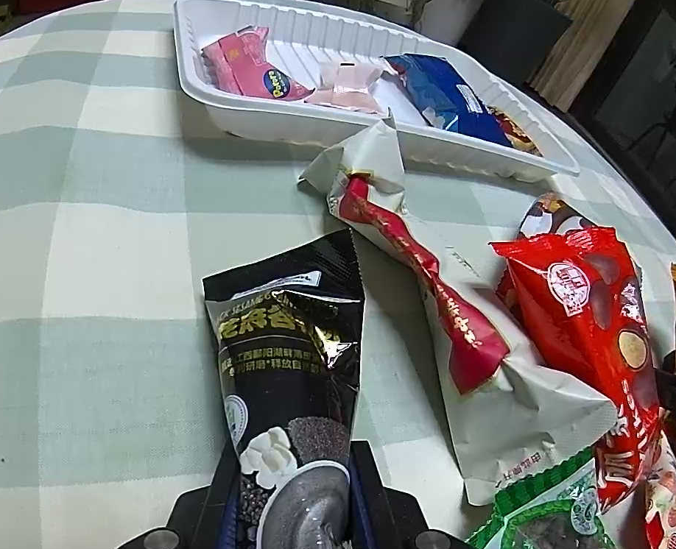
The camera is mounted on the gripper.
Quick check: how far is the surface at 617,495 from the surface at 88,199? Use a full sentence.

The distance separating the surface at 617,495 and the surface at 88,199 is roughly 23.5 cm.

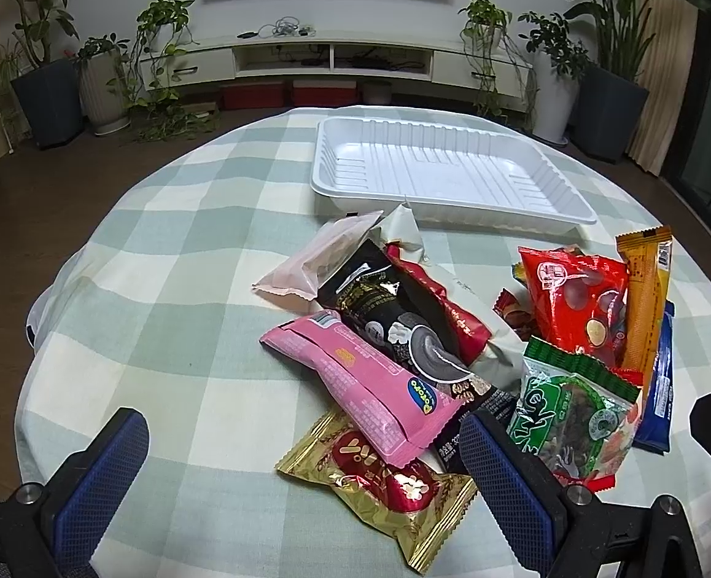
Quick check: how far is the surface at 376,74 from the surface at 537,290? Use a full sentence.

The distance separating the surface at 376,74 and the surface at 537,290 is roughly 185.2 cm.

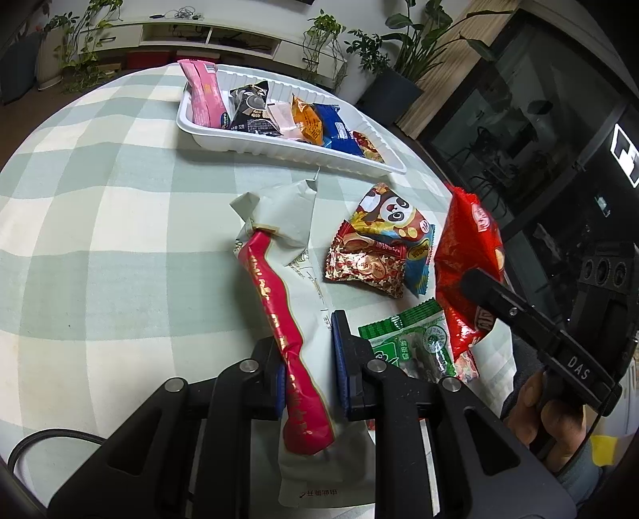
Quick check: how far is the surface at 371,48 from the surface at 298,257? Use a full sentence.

The distance separating the surface at 371,48 and the surface at 298,257 is roughly 215.5 cm.

